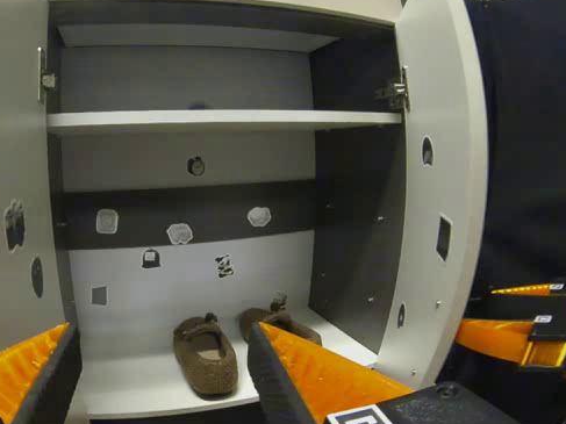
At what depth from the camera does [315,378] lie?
11.5cm

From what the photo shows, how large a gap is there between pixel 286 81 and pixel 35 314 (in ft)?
2.083

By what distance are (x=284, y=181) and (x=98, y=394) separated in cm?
53.8

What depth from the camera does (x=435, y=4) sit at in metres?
0.371

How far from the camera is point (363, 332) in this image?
636mm

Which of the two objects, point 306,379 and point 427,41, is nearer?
point 306,379

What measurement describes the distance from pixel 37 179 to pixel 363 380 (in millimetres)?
302

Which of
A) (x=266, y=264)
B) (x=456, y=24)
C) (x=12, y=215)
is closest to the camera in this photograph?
(x=12, y=215)

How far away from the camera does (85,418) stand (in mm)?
387

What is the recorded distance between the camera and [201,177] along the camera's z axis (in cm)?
64.7

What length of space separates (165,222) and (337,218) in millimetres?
317

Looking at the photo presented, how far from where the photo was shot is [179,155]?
0.619 metres

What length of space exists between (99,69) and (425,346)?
71.5 cm

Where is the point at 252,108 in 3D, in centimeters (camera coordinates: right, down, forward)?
(-5.2, -22.1, 67.9)

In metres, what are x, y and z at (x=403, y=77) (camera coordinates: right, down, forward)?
(0.184, -0.204, 0.481)

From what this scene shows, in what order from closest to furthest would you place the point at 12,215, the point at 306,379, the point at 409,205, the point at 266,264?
1. the point at 306,379
2. the point at 12,215
3. the point at 409,205
4. the point at 266,264

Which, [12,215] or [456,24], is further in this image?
[456,24]

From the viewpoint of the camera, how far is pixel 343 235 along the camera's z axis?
688mm

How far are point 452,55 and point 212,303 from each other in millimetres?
632

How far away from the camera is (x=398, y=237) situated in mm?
549

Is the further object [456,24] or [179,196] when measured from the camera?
[179,196]

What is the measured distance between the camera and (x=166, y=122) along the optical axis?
1.225 ft

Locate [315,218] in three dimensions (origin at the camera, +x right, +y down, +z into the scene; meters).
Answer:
(0.068, 0.017, 0.772)
